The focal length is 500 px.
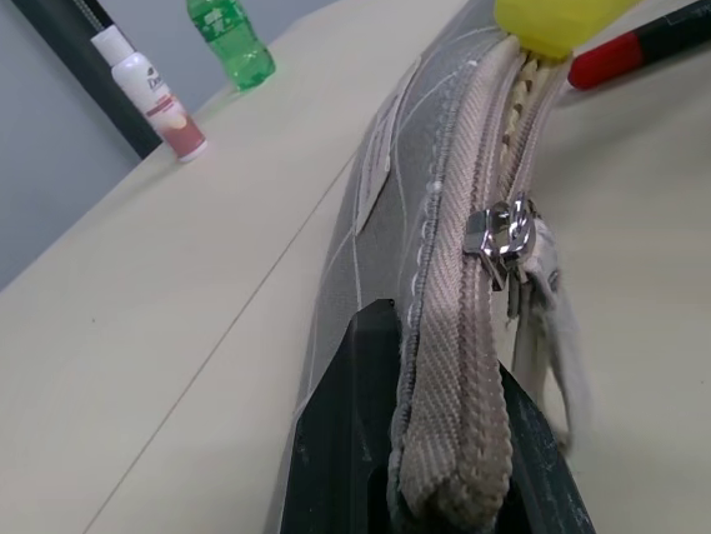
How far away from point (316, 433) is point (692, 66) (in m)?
0.264

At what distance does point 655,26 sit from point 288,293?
227 mm

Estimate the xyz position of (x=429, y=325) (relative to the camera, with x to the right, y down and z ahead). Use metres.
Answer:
(0.010, 0.008, 0.066)

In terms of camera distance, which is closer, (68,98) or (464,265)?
(464,265)

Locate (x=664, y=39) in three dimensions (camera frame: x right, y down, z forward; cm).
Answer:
(15.1, -11.2, 24.0)

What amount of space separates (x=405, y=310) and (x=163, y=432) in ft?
0.650

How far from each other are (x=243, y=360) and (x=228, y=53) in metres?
0.493

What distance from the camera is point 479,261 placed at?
0.071 meters

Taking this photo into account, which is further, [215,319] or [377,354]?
[215,319]

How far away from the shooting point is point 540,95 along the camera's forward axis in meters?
0.100

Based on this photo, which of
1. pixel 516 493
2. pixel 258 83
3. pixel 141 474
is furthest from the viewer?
pixel 258 83

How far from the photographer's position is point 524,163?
3.57 inches

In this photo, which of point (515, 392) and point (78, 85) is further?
point (78, 85)

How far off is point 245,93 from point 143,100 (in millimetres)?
179

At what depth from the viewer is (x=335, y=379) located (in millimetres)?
69

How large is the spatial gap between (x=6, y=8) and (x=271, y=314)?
0.800m

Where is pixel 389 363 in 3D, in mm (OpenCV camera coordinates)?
(5, 13, 68)

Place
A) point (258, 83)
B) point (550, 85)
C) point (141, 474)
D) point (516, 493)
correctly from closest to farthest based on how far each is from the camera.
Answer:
point (516, 493), point (550, 85), point (141, 474), point (258, 83)

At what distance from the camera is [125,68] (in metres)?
0.481

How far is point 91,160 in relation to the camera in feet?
2.728

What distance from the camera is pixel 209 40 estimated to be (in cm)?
59.9

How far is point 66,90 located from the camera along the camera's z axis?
2.636 feet

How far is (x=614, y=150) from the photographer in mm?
213
